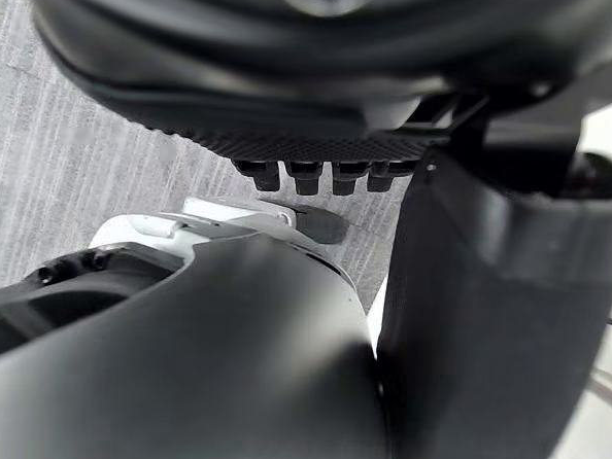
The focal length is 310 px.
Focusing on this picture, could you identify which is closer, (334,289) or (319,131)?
(319,131)

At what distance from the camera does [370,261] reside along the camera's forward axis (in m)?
0.659

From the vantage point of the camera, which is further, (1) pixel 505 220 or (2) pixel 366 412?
(2) pixel 366 412

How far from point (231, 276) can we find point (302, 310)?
0.020 meters

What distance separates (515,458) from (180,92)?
0.085 m

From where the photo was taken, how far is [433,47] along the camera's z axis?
41 mm

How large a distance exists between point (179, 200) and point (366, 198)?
15.34 inches

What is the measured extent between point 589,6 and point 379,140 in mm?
40

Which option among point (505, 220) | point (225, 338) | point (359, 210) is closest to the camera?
point (505, 220)

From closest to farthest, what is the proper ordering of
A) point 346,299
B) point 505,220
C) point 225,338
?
point 505,220 < point 225,338 < point 346,299

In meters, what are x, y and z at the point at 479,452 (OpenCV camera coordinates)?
(0.031, 0.039, 0.050)

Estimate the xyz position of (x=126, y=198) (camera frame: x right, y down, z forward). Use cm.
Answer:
(-37.3, -6.4, 66.0)

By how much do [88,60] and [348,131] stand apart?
0.045 metres

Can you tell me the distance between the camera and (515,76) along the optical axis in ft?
0.140

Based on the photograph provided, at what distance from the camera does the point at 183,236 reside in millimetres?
141

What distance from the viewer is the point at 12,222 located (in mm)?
684

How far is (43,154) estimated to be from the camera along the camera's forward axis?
2.165 ft

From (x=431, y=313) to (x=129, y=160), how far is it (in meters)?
0.726

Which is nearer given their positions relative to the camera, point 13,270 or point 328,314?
point 328,314

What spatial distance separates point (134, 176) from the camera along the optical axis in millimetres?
653

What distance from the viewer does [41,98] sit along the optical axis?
64.5cm

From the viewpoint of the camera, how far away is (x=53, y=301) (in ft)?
0.245

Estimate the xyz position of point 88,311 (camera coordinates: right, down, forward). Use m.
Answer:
(-0.055, 0.021, 0.079)
